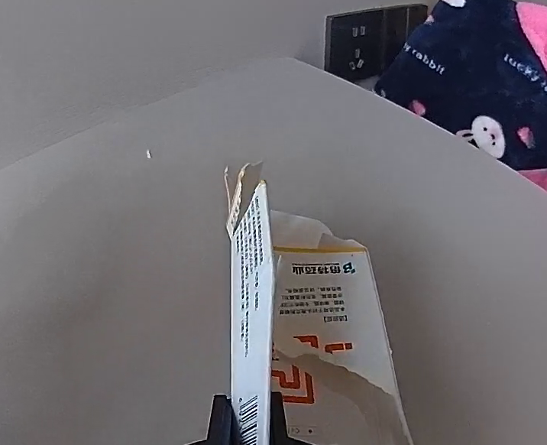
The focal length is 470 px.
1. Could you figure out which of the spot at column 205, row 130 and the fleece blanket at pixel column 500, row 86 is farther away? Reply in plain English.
Of the pair the spot at column 205, row 130 and the fleece blanket at pixel column 500, row 86, the one farther out is the fleece blanket at pixel column 500, row 86.
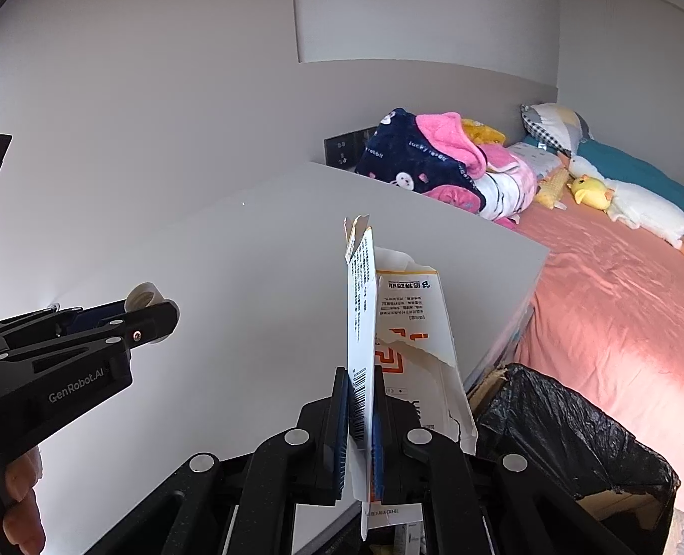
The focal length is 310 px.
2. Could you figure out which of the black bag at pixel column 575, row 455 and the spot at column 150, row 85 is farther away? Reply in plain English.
Of the pair the black bag at pixel column 575, row 455 and the spot at column 150, row 85, the one farther out is the spot at column 150, row 85.
